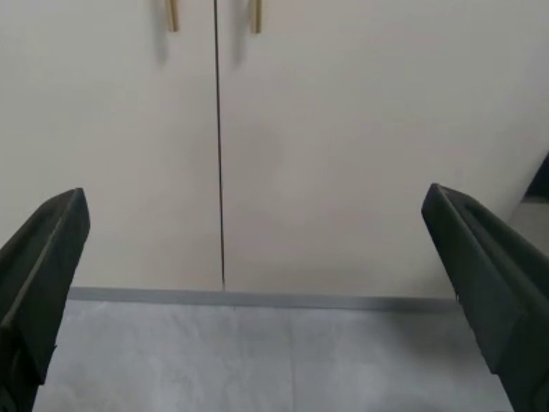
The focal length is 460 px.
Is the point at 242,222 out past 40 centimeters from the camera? Yes
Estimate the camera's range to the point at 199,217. The point at 199,217 sits about 64.9 centimeters away.
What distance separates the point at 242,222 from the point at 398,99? The distance is about 26.6 centimeters.
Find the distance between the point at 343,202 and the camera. Roughly 63.8 centimeters.
